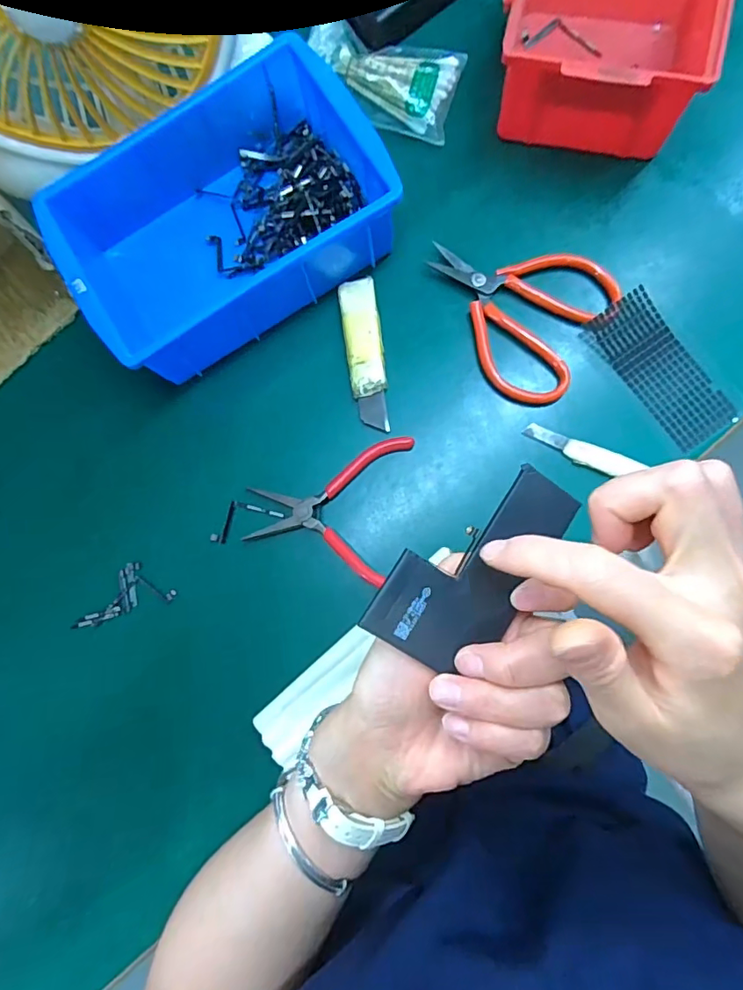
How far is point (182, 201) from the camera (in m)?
0.31
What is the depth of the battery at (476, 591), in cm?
22.1
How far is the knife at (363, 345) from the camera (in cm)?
35.2
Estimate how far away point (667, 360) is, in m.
0.33
